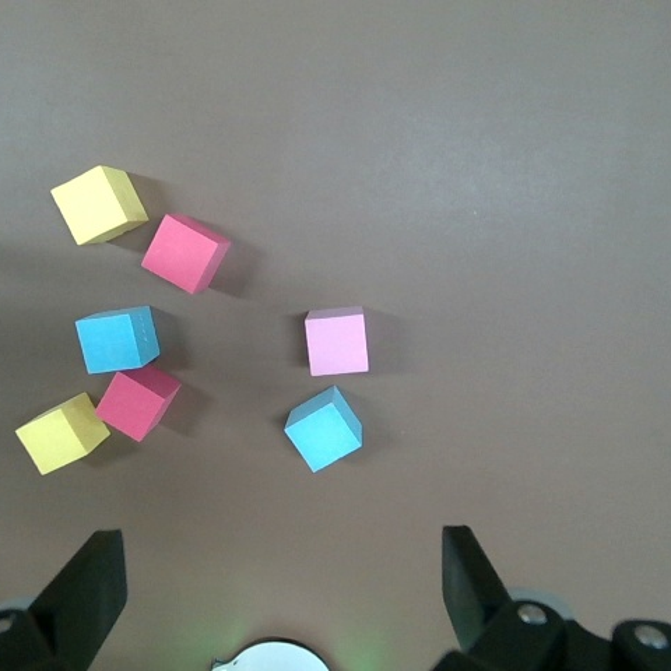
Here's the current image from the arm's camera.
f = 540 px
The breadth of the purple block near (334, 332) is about 5.8cm.
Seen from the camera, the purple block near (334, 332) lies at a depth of 54.7cm.
